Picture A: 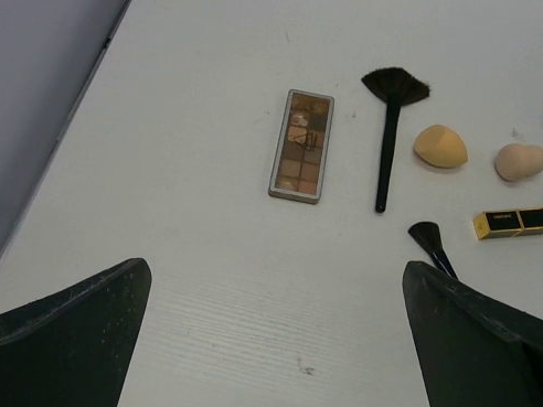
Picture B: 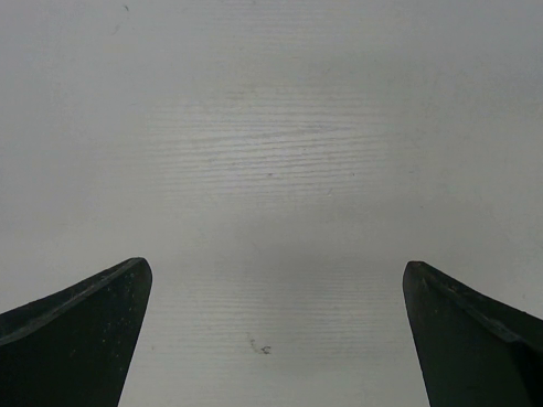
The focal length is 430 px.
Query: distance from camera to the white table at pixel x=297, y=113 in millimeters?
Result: 310 mm
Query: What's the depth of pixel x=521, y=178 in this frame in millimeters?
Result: 302 mm
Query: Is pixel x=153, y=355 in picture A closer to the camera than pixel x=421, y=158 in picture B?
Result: no
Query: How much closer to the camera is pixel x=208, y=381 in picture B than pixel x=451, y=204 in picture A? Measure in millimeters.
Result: 115 mm
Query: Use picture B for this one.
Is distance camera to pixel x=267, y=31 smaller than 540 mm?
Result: yes
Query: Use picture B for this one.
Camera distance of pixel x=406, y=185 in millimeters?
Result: 307 mm
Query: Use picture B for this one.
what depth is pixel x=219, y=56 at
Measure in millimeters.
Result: 312 mm
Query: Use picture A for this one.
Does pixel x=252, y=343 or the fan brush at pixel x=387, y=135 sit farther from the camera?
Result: the fan brush at pixel x=387, y=135
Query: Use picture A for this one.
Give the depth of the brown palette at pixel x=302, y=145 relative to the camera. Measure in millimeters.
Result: 450 mm
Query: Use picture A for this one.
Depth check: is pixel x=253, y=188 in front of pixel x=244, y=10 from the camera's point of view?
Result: yes
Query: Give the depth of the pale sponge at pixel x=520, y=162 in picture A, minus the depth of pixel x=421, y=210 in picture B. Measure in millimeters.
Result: 121 mm
